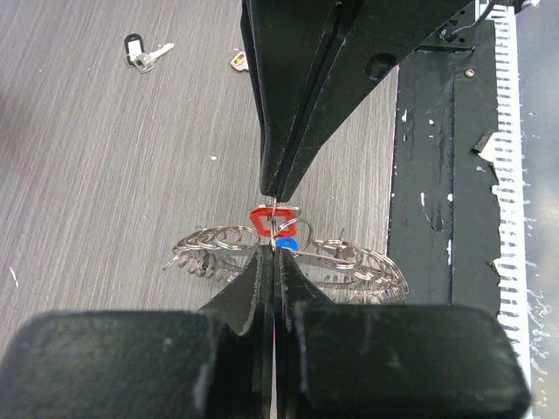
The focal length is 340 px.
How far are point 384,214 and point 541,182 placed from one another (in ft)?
0.524

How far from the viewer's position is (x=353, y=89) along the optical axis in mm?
102

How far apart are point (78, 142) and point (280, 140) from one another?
0.355m

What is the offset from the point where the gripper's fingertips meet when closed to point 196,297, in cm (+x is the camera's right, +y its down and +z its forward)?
(-7.7, 6.5, 18.2)

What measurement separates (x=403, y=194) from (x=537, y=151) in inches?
5.75

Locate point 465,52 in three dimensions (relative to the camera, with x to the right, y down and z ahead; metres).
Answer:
(0.211, -0.181, 0.386)

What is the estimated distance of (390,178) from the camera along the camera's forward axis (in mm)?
353

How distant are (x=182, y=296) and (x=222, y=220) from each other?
83mm

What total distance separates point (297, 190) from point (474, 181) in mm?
179

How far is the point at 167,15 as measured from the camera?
16.99 inches

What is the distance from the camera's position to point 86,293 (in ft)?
1.113

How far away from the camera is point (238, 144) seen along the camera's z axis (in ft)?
1.226

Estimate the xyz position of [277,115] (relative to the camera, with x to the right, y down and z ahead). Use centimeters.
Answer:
(-0.1, -3.2, 11.3)

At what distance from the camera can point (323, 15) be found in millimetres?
80

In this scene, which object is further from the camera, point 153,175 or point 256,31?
point 153,175

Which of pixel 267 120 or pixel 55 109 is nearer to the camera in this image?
pixel 267 120

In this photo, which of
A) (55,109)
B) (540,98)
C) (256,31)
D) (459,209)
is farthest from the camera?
(55,109)

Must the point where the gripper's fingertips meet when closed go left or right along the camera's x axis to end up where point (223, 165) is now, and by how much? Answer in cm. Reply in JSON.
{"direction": "left", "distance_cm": 5.8}

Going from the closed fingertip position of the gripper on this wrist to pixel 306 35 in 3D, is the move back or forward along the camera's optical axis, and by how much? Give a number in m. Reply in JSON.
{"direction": "back", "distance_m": 0.063}

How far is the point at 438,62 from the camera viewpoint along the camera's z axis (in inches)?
15.20

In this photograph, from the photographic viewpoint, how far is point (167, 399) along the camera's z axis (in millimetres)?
29

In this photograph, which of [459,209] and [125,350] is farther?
[459,209]

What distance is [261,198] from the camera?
0.355m

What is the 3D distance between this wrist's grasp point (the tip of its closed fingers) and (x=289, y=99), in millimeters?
68

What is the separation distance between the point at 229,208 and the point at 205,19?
0.250 meters

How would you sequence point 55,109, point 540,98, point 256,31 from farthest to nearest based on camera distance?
point 55,109 → point 540,98 → point 256,31

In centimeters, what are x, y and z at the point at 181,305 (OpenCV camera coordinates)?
(-9.6, 9.0, 33.0)
